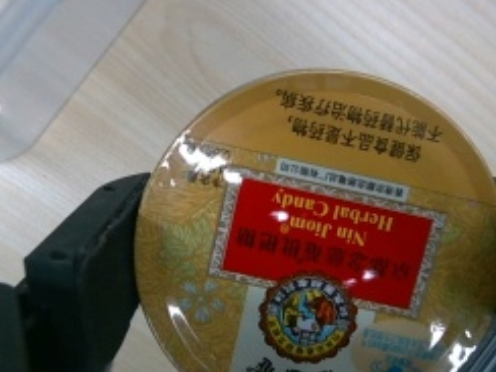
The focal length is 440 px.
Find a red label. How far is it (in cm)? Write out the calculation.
Pixel: (301, 230)
Opposite edges: (233, 223), (420, 264)
Span in pixels = sqrt((420 - 233)**2 + (264 - 223)**2) = 191 px
True span ~ 3.1 cm
Distance from the camera = focal length * true span / span in pixels = 440 * 3.1 / 191 = 7.1 cm
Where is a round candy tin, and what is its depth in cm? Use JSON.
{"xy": [320, 257], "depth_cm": 7.1}
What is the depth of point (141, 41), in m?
0.231
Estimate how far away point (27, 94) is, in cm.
22.5
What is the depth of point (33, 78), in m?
0.225
